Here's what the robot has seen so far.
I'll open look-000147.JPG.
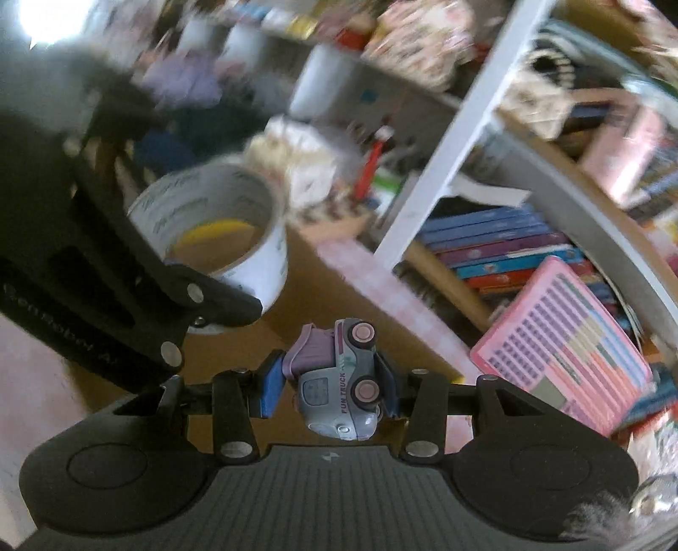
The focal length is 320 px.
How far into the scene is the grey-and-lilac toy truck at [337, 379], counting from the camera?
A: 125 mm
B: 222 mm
A
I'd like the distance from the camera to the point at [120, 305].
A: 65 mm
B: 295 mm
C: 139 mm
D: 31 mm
A
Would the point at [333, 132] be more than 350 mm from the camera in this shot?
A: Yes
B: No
A
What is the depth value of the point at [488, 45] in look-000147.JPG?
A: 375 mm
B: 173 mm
A
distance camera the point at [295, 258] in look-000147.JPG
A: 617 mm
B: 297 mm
B
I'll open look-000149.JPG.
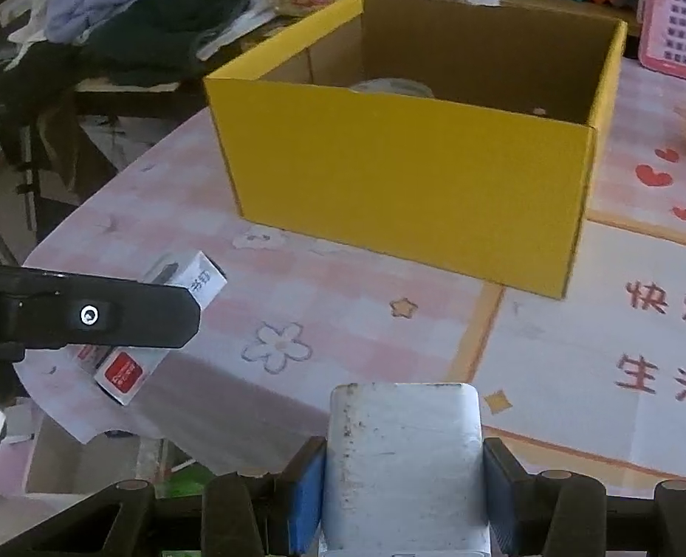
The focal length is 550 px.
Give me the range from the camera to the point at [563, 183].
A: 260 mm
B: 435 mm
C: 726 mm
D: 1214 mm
A
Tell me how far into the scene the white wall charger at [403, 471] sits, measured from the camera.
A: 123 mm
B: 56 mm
A
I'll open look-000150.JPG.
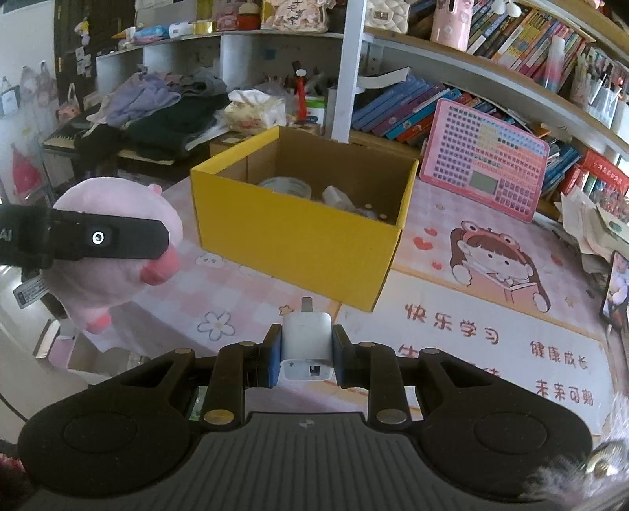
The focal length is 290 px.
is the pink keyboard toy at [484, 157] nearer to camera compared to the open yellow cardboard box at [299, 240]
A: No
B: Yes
A
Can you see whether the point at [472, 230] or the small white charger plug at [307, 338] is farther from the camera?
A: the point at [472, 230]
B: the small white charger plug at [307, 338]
A
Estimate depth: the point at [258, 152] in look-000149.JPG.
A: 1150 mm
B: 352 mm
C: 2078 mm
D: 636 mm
B
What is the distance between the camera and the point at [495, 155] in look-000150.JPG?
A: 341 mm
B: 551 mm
B
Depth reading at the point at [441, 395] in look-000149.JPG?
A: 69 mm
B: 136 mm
B
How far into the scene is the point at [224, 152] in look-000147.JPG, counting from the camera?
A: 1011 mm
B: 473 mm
B
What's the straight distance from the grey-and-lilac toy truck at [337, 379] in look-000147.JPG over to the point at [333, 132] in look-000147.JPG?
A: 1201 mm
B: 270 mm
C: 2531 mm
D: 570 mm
D
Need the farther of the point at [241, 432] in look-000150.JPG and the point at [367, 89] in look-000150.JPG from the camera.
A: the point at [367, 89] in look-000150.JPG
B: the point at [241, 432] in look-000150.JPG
A
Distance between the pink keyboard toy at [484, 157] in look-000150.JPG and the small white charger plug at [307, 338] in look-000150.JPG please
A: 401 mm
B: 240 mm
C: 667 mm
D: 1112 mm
C
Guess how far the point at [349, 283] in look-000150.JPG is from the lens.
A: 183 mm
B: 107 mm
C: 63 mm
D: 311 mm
D
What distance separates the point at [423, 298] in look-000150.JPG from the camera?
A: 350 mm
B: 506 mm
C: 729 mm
A
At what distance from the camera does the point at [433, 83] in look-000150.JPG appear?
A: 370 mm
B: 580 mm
B
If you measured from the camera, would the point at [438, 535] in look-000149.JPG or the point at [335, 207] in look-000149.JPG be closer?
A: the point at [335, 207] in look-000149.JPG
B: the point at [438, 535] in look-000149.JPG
B
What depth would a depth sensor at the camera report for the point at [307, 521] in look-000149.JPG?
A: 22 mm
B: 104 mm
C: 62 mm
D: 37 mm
B
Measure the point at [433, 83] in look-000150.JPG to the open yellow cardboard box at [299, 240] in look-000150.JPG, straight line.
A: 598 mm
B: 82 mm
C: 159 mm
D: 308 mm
A
